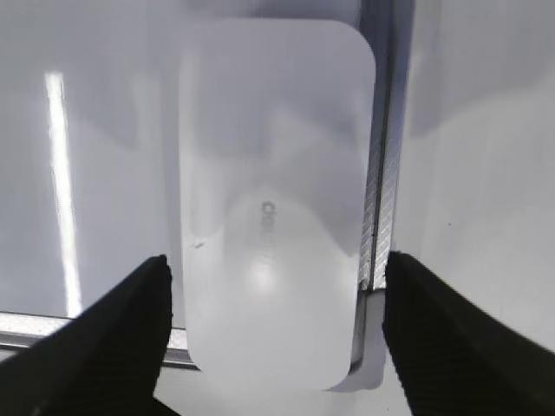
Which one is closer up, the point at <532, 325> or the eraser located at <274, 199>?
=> the eraser located at <274, 199>
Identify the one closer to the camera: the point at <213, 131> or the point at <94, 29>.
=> the point at <213, 131>
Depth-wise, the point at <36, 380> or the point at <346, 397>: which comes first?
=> the point at <36, 380>
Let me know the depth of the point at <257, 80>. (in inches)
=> 5.7 inches
